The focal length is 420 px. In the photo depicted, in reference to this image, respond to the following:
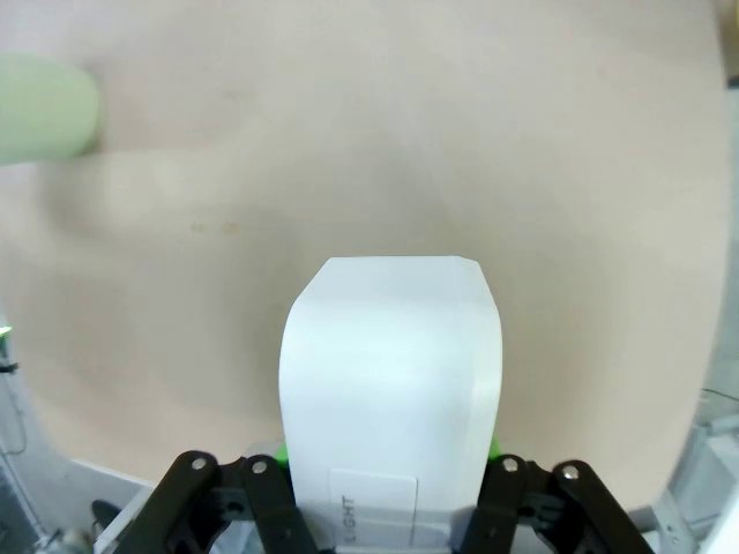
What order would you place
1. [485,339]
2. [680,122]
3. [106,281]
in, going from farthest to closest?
[106,281]
[680,122]
[485,339]

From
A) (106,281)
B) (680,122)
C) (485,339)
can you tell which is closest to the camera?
(485,339)

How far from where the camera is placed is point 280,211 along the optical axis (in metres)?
0.23

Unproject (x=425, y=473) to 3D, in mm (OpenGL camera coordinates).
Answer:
(12, -40, -83)

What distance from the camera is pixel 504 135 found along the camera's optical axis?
20.7cm

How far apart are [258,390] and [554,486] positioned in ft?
0.71

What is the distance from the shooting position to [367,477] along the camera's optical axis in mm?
85

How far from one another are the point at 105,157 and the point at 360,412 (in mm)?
266

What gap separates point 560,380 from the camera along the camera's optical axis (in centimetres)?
24.0

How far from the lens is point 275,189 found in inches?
9.09

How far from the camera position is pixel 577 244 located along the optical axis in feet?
0.71

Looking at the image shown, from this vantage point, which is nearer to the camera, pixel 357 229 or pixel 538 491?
pixel 538 491

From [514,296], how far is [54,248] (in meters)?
0.34

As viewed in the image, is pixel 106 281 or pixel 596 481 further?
pixel 106 281

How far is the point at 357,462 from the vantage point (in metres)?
0.09

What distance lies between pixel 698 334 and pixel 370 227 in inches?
9.02

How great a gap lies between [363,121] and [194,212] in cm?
11.7

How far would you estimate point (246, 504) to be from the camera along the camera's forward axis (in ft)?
0.30

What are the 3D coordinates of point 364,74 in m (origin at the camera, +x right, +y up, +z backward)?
(-0.003, 0.114, -0.207)

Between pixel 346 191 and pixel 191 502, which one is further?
pixel 346 191

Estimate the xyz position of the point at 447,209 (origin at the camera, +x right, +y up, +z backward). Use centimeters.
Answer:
(4.2, 4.1, -22.2)

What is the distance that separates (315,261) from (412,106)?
0.335 ft

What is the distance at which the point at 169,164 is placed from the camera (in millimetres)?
235
